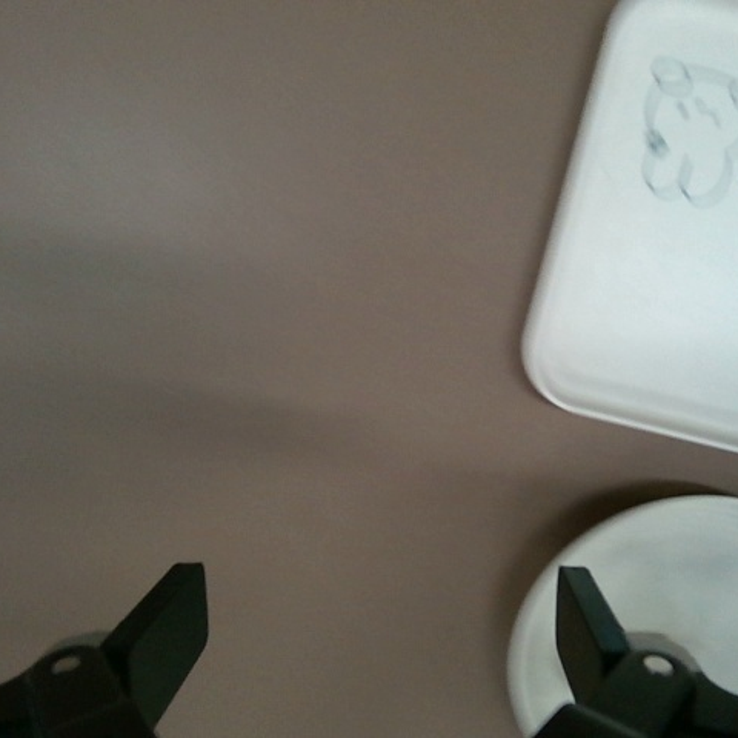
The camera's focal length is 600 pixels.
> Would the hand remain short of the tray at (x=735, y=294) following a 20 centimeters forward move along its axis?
nope
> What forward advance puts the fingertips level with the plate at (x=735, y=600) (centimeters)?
Around 15.7 centimeters forward.
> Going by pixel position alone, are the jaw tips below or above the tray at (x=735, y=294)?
In the photo, the jaw tips are below the tray at (x=735, y=294).
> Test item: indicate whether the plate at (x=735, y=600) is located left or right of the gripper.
I'm going with right.
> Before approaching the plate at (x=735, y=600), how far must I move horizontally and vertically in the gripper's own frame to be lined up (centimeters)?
Move 18.6 centimeters right and 7.6 centimeters down.
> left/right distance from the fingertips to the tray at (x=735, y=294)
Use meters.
Just about 0.171 meters right.
